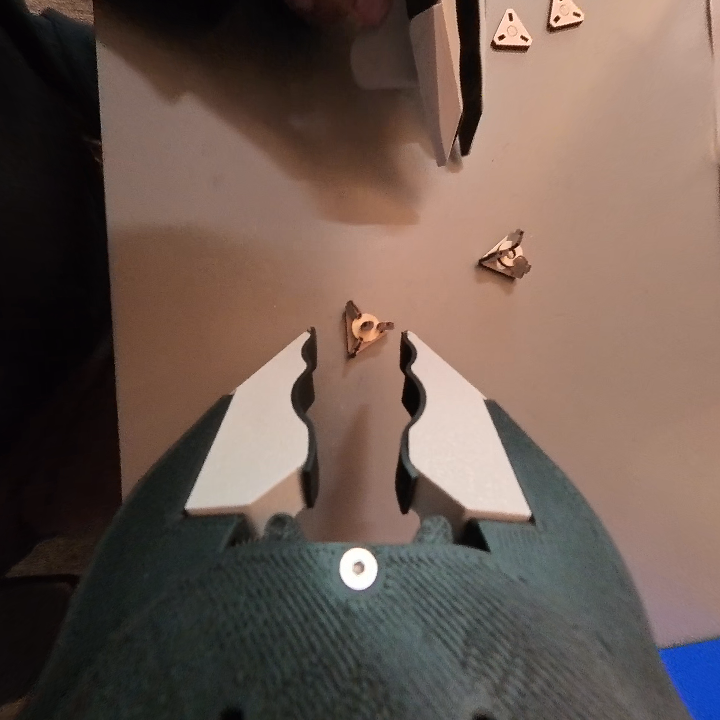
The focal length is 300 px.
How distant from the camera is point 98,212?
21.8cm

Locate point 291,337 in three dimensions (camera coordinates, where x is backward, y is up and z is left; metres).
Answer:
(-0.191, 0.014, 0.043)

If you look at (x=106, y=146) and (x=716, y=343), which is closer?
(x=106, y=146)

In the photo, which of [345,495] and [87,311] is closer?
[345,495]

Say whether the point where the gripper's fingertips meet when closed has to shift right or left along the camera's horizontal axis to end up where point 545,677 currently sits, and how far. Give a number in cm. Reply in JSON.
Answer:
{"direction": "right", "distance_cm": 2.4}

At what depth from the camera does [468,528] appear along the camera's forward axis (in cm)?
6.4

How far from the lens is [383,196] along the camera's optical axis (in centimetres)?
20.2

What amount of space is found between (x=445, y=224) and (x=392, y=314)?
7.3 centimetres

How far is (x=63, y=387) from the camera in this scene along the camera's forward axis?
23.4cm

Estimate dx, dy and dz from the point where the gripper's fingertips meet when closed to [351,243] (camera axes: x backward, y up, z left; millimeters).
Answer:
(-46, 62, 6)

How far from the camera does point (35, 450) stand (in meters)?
0.233

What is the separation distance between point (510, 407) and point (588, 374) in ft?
0.215

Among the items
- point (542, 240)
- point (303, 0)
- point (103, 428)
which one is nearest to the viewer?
point (303, 0)

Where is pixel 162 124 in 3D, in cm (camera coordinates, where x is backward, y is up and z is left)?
(-18.4, 14.3, 12.0)

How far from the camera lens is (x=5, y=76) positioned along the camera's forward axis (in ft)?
0.551

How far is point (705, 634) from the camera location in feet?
0.729

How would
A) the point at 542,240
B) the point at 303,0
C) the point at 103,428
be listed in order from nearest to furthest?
1. the point at 303,0
2. the point at 542,240
3. the point at 103,428

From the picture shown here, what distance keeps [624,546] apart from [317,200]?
12.69 inches

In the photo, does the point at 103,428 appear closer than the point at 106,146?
No

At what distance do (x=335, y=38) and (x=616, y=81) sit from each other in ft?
0.697

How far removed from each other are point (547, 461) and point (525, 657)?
0.042 m

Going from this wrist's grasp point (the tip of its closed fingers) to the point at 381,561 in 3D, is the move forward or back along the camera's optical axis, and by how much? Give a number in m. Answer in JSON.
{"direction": "back", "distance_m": 0.102}

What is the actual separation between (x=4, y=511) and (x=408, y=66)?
40.9 cm

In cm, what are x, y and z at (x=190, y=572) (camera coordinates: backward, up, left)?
(-5.3, -3.7, 3.0)

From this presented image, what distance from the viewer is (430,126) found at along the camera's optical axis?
6.59 inches

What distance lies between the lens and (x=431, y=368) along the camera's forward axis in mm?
106

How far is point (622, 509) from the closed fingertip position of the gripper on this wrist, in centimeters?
23.4
